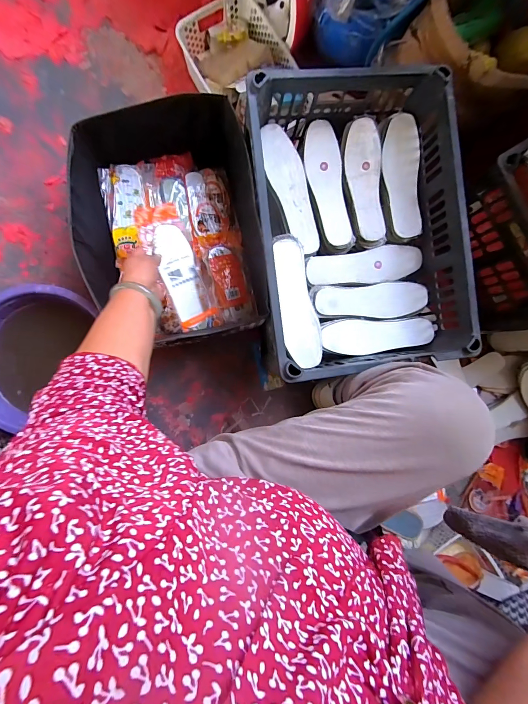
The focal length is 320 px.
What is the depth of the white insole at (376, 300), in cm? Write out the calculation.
Opposite edges: (314, 305), (428, 298)
True span ~ 22.1 cm
Apparent span = sqrt((428 - 314)**2 + (305 - 298)**2) = 114 px
Depth = focal length * true span / apparent span = 320 * 22.1 / 114 = 62.0 cm
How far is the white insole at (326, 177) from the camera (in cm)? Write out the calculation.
Opposite edges: (315, 120), (337, 251)
True span ~ 25.5 cm
Apparent span = sqrt((337 - 315)**2 + (251 - 120)**2) = 133 px
Depth = focal length * true span / apparent span = 320 * 25.5 / 133 = 61.4 cm
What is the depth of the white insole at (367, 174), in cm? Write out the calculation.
Opposite edges: (361, 116), (368, 247)
True span ~ 25.2 cm
Apparent span = sqrt((368 - 361)**2 + (247 - 116)**2) = 131 px
Depth = focal length * true span / apparent span = 320 * 25.2 / 131 = 61.6 cm
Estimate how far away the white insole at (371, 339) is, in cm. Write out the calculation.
Opposite edges: (322, 338), (435, 334)
True span ~ 21.9 cm
Apparent span = sqrt((435 - 322)**2 + (338 - 334)**2) = 113 px
Depth = focal length * true span / apparent span = 320 * 21.9 / 113 = 62.0 cm
